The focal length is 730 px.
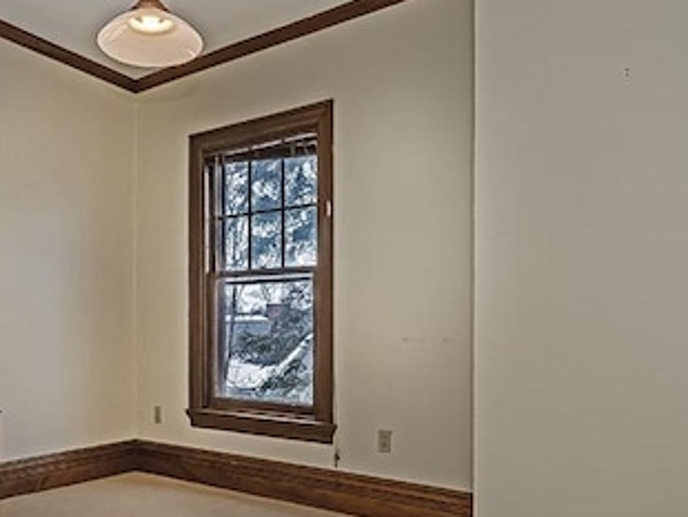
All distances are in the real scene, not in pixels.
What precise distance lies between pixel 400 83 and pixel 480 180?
1337 millimetres

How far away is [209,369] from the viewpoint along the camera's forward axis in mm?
4608

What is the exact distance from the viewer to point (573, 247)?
8.83 feet

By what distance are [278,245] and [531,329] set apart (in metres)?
2.05

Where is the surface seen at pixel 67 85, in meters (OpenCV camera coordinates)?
(-1.78, -1.12, 4.54)

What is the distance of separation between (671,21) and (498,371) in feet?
4.15

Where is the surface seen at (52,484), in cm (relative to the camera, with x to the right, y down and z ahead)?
(-179, 139, 414)

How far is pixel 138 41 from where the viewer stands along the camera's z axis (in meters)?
2.76

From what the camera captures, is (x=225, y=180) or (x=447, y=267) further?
(x=225, y=180)

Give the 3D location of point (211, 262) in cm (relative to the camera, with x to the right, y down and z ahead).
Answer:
(-87, 3, 467)

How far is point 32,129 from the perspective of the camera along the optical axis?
4.26 m

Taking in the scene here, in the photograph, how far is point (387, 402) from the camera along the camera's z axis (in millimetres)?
3956

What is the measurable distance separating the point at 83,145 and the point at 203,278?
3.89ft

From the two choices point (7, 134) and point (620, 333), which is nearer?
point (620, 333)

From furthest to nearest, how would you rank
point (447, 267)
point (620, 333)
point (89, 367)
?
1. point (89, 367)
2. point (447, 267)
3. point (620, 333)

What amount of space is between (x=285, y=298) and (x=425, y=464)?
50.7 inches

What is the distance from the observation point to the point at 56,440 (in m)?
4.24

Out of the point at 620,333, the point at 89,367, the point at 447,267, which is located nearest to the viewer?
the point at 620,333

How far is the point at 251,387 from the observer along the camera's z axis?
14.8 ft

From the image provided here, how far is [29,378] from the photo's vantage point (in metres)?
4.12

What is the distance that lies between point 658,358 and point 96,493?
10.2 feet

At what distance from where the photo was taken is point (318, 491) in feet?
13.3
